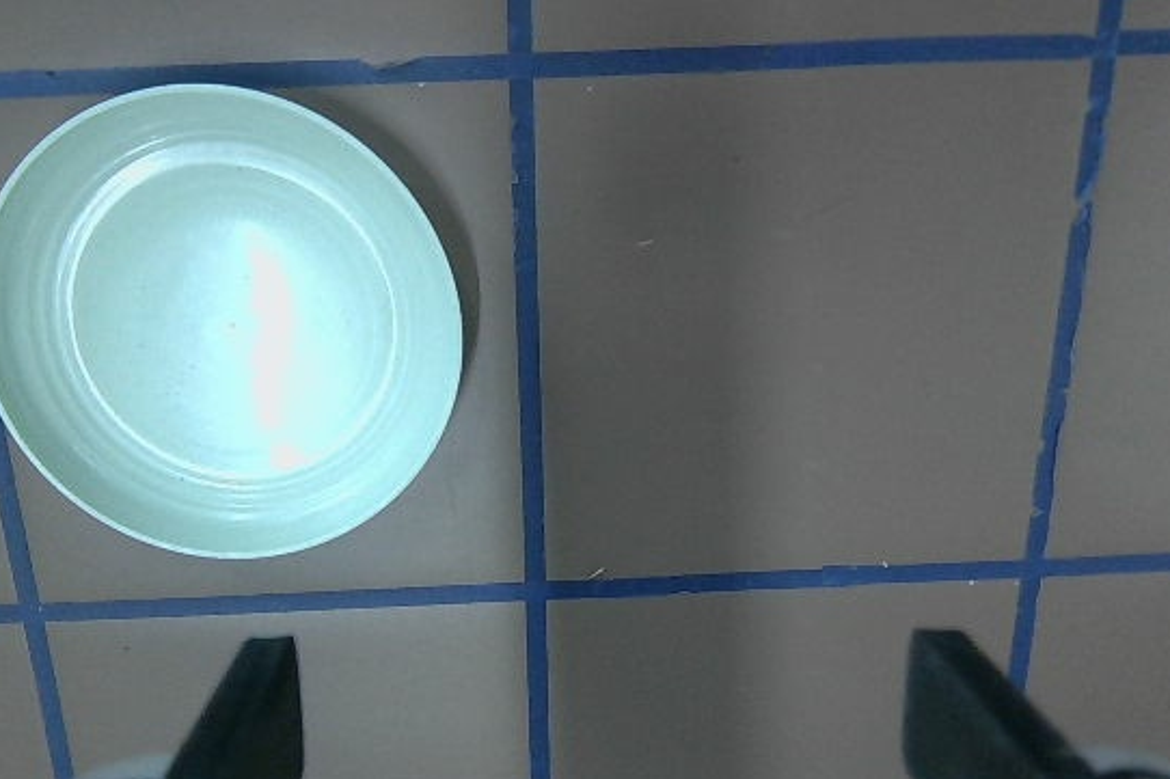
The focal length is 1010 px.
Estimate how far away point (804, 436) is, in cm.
46.3
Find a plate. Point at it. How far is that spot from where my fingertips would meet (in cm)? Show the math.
Where the fingertips would meet: pixel (601, 654), depth ≈ 15.9 cm
Plate: pixel (221, 326), depth ≈ 43.4 cm
Forward = object depth - fingertip depth = 43.4 - 15.9 = 27.5 cm
Right of the fingertips ≈ -14.4 cm
Down from the fingertips ≈ -7.4 cm
Straight-line distance = √(forward² + right² + down²) = √(27.5² + (-14.4)² + (-7.4)²) = 31.9 cm
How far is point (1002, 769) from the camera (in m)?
0.115
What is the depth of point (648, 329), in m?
0.445
